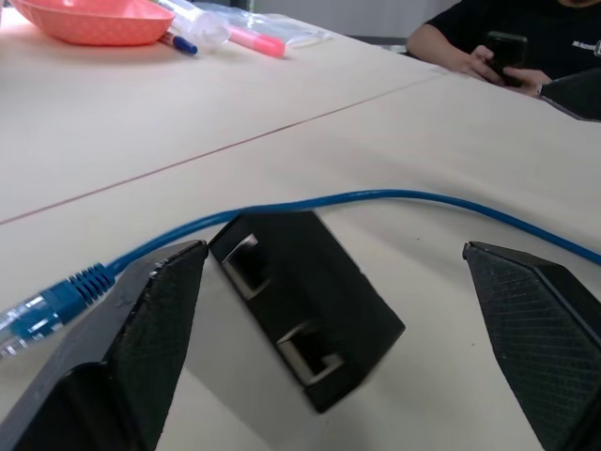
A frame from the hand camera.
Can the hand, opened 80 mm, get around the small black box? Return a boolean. true
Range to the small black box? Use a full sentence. From where the picture was taken, the small black box is about 104 mm away.
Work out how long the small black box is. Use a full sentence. The maximum extent of the small black box is roughly 58 mm.
